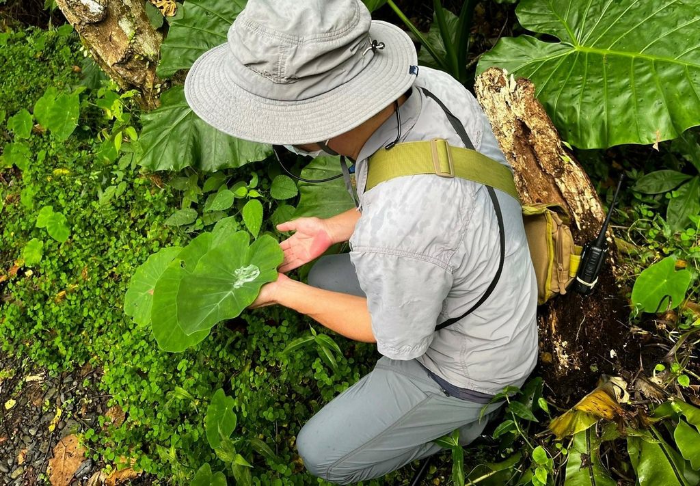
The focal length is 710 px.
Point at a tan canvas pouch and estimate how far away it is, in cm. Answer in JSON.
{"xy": [551, 249], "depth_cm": 149.9}
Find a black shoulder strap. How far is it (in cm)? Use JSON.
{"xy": [495, 207], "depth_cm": 128.6}
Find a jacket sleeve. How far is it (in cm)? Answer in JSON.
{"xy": [402, 298], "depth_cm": 125.1}
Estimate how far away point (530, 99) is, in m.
1.72
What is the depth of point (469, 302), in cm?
135.0
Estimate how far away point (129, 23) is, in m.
2.10
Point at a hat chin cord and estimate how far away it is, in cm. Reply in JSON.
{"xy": [333, 152], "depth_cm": 133.0}
